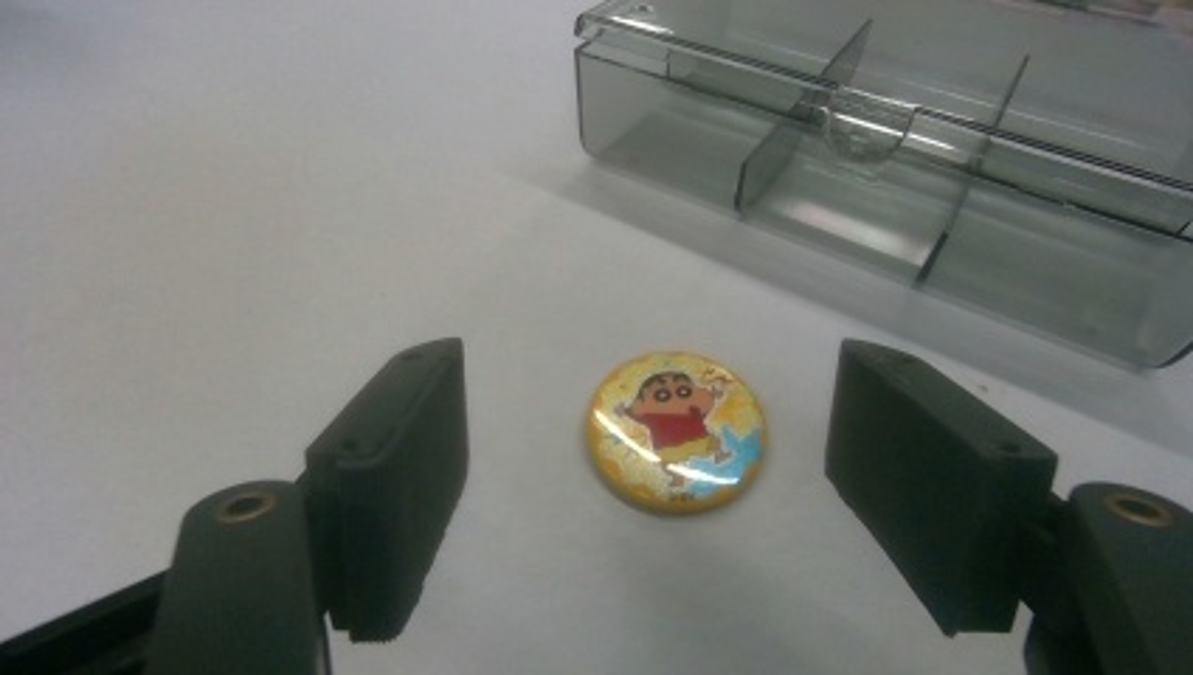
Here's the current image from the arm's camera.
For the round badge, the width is 0.043 m.
